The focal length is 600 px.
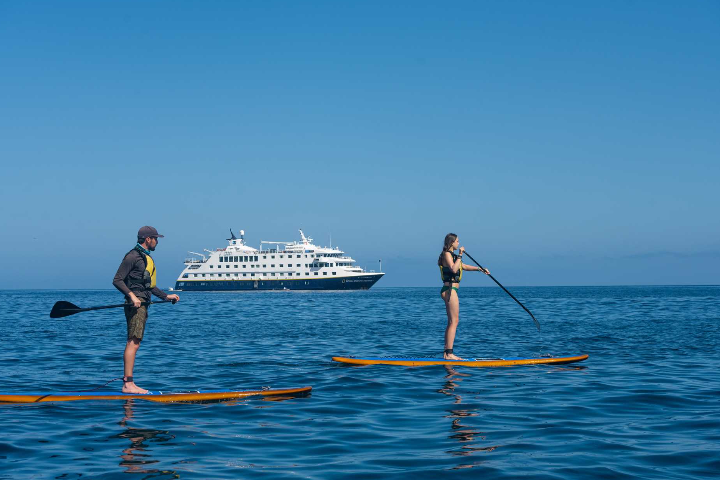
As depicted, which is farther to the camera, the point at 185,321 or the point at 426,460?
the point at 185,321

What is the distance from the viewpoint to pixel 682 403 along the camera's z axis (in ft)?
24.3

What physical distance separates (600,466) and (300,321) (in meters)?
20.5

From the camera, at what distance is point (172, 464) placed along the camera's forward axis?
4.98m

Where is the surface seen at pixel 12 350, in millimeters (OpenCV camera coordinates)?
(-8130, 2583, 14134)

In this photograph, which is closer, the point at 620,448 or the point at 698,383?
the point at 620,448

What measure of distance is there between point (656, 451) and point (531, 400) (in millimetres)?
2357

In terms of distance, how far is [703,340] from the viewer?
15.2 meters

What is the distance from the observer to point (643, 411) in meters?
6.99

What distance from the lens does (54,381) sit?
30.9ft

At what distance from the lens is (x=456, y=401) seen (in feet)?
24.6

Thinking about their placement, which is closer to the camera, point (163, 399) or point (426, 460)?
point (426, 460)

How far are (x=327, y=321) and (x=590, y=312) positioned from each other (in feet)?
46.3

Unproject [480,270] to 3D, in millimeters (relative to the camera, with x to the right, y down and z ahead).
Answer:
(2257, 584, 11324)

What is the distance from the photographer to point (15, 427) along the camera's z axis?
6278 mm

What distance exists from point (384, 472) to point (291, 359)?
24.4 ft

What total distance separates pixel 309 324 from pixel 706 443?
735 inches

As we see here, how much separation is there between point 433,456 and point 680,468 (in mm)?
1958

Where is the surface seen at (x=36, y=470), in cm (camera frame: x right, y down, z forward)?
(-259, 185, 485)

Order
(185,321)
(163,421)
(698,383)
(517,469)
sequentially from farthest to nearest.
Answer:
(185,321) > (698,383) > (163,421) > (517,469)

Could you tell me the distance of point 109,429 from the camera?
6.17 meters

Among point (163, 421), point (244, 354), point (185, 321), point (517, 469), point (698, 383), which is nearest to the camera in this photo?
point (517, 469)

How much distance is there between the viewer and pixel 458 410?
22.8ft
